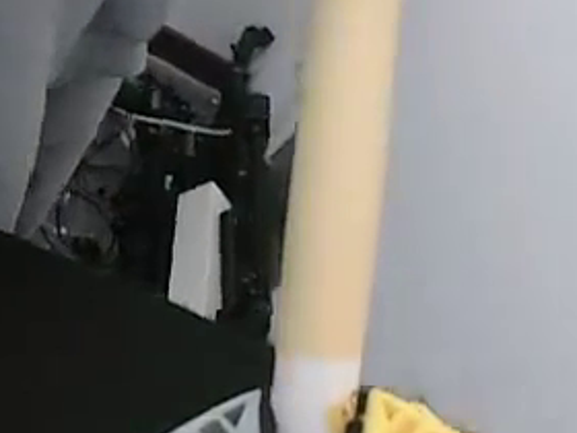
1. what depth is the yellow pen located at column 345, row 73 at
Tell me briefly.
Roughly 4.7 inches from the viewpoint.
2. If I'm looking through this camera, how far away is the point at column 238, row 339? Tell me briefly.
Looks like 21.7 inches.
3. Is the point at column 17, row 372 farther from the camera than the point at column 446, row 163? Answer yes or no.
No.
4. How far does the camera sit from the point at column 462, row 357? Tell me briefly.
Maybe 33.9 inches.
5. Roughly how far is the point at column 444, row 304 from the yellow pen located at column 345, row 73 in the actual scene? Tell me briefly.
Roughly 31.4 inches.
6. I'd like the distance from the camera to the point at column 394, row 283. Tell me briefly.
Estimated at 37.6 inches.
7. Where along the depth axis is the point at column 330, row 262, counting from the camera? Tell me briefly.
4.8 inches, roughly.
